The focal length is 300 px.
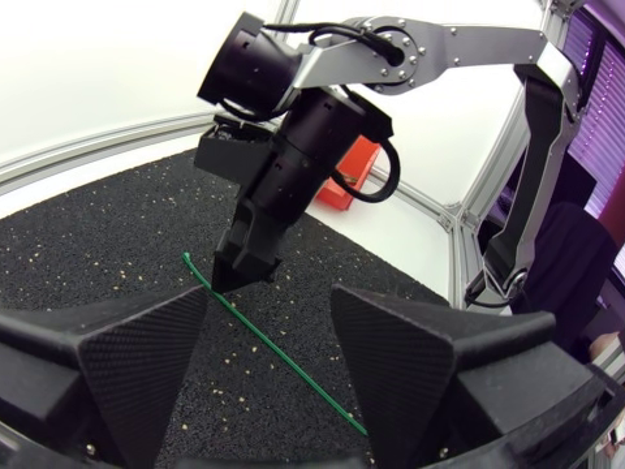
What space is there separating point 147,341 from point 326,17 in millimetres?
907

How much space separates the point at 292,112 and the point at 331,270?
0.279 m

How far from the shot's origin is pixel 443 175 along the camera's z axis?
77.4 centimetres

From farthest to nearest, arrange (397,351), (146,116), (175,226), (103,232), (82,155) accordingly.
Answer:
(146,116) → (82,155) → (175,226) → (103,232) → (397,351)

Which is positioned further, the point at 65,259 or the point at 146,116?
the point at 146,116

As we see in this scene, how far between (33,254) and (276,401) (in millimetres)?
318

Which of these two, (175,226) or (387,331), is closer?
(387,331)

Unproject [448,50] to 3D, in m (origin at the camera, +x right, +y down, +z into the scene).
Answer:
(0.108, -0.132, 0.172)

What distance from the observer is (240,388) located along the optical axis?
0.244 m

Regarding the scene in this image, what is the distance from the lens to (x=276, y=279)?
376mm

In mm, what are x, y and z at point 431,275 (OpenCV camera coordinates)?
(239, 83, 554)

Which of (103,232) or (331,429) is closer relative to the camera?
(331,429)

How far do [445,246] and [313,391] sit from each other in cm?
54.6

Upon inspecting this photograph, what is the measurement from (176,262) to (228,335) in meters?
0.114

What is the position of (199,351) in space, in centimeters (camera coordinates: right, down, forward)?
(-10.5, 11.6, 25.7)

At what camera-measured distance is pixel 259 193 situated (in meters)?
0.215

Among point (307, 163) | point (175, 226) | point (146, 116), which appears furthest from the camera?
point (146, 116)

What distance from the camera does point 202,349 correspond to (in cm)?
25.8

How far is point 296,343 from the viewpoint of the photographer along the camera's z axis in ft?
1.018

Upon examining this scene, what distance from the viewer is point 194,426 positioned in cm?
19.7

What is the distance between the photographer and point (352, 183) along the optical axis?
70.6 cm

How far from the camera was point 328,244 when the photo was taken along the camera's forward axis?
1.584 feet
